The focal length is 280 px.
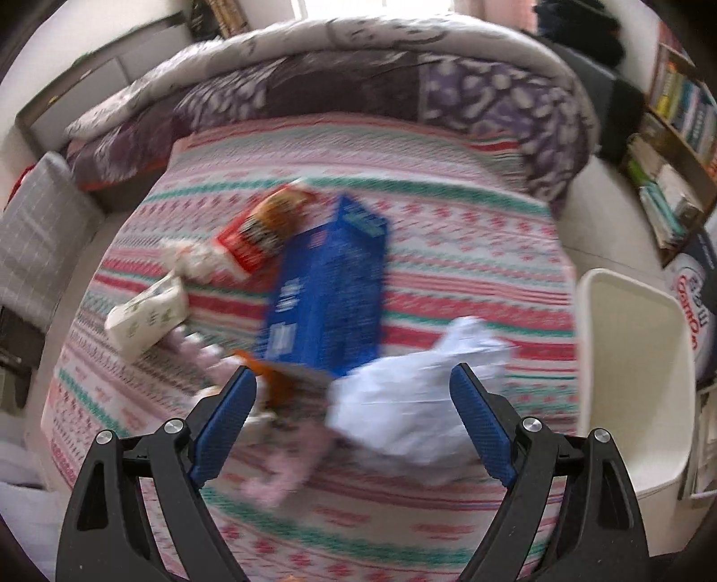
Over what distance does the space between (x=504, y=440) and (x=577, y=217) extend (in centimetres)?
79.1

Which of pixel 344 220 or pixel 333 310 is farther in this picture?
pixel 344 220

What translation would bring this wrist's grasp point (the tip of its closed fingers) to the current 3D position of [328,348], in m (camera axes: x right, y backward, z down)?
(-0.014, -0.030, -0.004)

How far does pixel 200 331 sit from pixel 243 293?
5.5 cm

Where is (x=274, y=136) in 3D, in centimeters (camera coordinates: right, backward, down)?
(-12.0, -36.0, -24.5)

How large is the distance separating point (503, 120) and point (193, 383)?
497 mm

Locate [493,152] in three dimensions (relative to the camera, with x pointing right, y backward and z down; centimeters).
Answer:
(19.9, -31.7, -20.5)

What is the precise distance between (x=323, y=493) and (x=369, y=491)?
0.03 metres

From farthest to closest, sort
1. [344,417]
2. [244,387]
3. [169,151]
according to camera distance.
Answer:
[169,151] → [344,417] → [244,387]

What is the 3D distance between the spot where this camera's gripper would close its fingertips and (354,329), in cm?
4.9

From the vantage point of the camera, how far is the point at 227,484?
159 mm

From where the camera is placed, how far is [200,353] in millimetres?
189

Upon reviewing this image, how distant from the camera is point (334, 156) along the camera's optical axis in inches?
11.99

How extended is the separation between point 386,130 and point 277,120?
200 millimetres

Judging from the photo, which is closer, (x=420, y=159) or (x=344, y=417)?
(x=344, y=417)

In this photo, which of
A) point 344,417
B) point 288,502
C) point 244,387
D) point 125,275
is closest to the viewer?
point 244,387

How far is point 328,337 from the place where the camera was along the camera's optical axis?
0.536 feet

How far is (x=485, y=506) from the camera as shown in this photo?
0.430ft

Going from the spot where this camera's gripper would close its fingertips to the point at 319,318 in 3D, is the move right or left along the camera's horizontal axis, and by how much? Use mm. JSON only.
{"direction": "left", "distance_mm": 20}

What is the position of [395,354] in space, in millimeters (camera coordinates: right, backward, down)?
(31, -193, 42)

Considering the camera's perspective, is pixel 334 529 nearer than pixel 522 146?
Yes

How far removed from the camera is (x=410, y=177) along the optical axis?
0.26 meters

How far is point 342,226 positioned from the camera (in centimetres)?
19.9

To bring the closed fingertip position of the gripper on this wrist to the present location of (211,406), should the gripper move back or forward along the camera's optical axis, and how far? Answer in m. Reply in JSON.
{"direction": "back", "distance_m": 0.052}

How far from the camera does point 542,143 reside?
0.936 ft

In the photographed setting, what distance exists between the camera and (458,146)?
0.31 metres

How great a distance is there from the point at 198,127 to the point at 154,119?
0.20m
